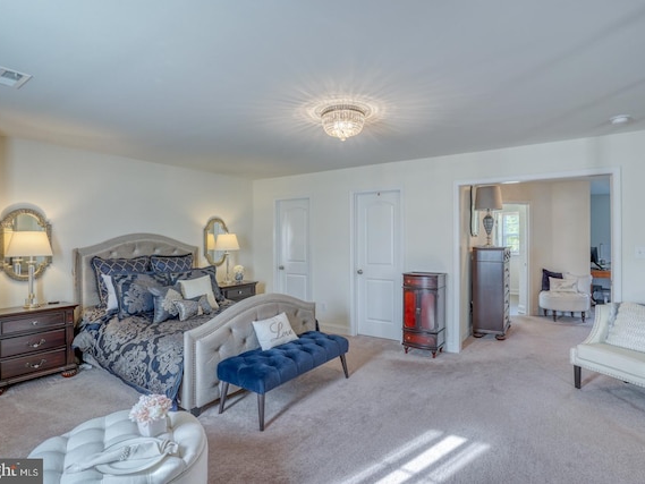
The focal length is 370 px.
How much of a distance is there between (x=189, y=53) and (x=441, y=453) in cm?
282

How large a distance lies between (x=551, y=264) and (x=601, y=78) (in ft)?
16.2

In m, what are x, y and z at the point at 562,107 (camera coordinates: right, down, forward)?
(1.84, -1.03, 2.82)

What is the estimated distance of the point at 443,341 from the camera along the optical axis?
14.7 feet

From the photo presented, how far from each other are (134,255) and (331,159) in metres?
2.70

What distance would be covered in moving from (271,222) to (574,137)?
13.8 feet

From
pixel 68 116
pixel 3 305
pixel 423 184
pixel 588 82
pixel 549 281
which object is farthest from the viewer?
pixel 549 281

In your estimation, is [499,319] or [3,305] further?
[499,319]

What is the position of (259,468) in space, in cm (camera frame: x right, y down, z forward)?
(-38, 136, 223)

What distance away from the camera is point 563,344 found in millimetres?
4756

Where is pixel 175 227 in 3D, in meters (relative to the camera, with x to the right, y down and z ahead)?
(-2.02, -0.20, 5.13)

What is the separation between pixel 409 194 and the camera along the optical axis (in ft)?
15.8

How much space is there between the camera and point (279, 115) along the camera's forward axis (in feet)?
9.84

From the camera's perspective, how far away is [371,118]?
121 inches

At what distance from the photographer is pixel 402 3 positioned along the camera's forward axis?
160 cm

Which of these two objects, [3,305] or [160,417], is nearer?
[160,417]

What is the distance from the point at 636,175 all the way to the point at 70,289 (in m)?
5.90

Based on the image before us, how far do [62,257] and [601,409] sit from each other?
5302 mm

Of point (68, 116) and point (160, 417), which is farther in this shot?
point (68, 116)

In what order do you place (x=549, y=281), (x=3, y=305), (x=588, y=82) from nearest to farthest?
(x=588, y=82), (x=3, y=305), (x=549, y=281)

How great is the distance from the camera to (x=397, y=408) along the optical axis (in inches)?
117

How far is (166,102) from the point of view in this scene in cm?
275

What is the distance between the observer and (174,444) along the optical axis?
1701 millimetres
